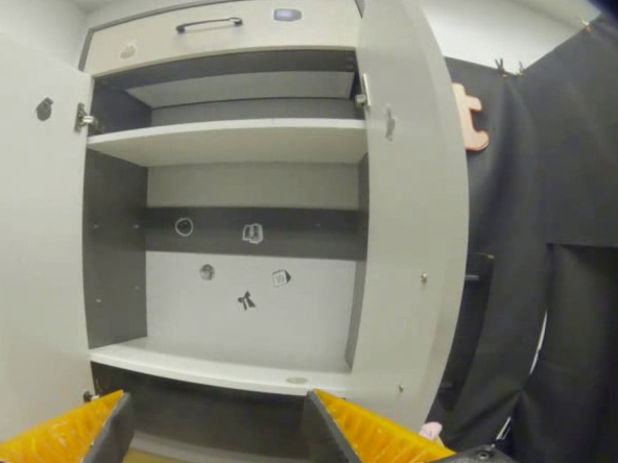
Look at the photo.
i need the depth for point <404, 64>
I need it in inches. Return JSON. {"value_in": 9.6}
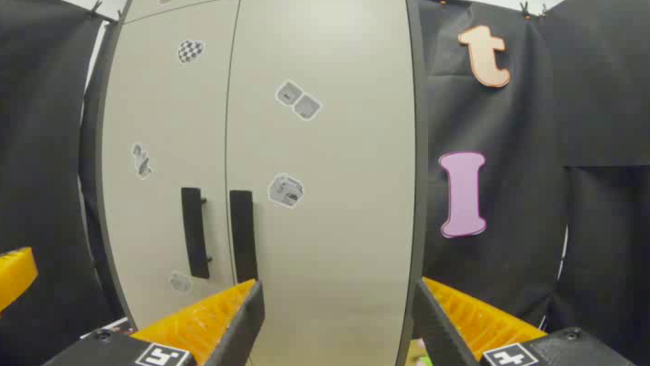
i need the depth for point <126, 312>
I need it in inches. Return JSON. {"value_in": 17.0}
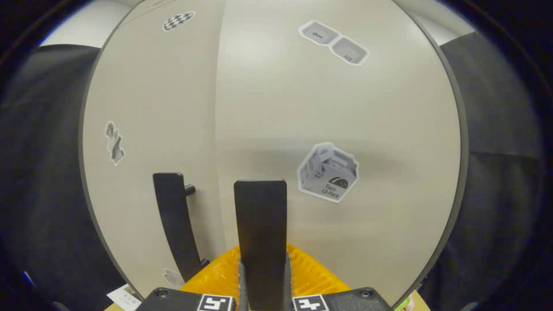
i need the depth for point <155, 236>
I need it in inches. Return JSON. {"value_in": 6.2}
